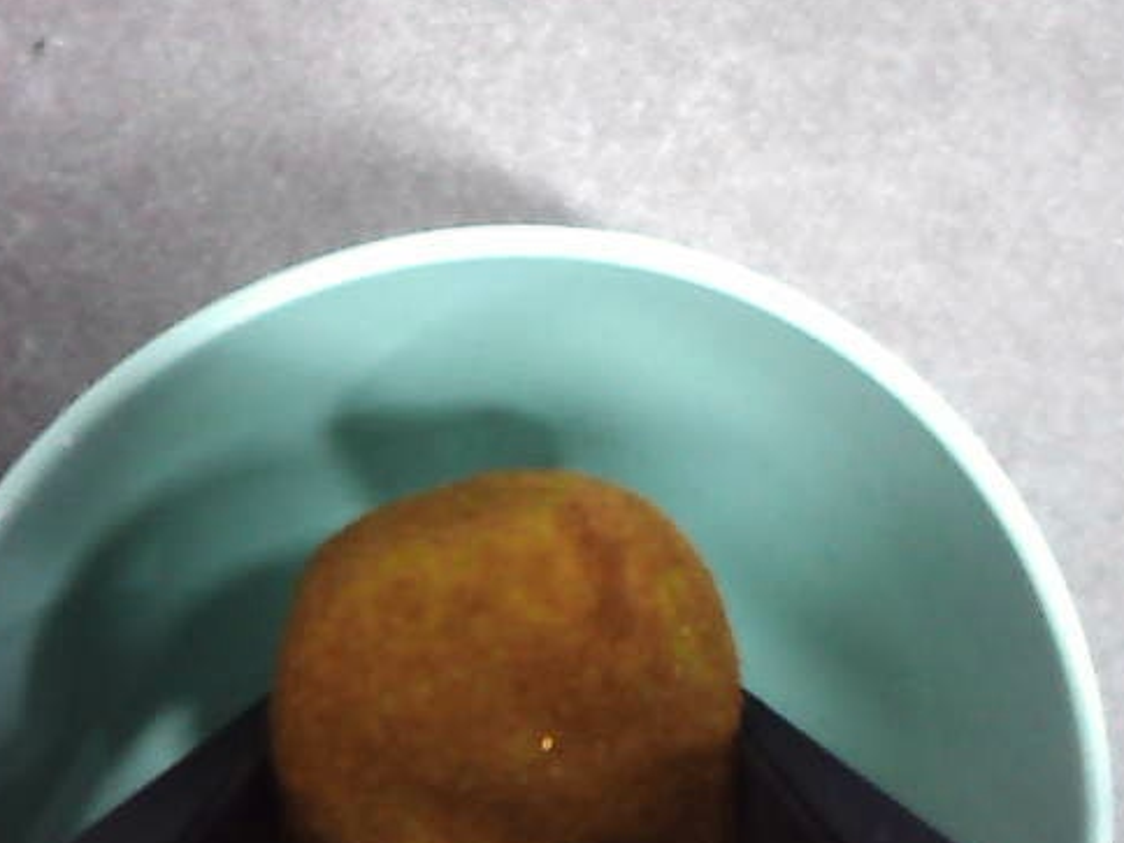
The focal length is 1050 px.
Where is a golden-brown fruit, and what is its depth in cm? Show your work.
Pixel: (507, 700)
Edge pixels: (274, 746), (732, 751)
Apparent span = √((732 - 274)² + (751 - 746)²) = 458 px
True span ≈ 4.6 cm
Distance = focal length · true span / apparent span = 1050 · 4.6 / 458 = 10.5 cm
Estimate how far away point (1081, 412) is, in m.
0.169
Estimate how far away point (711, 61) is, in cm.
16.0
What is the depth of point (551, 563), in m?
0.106
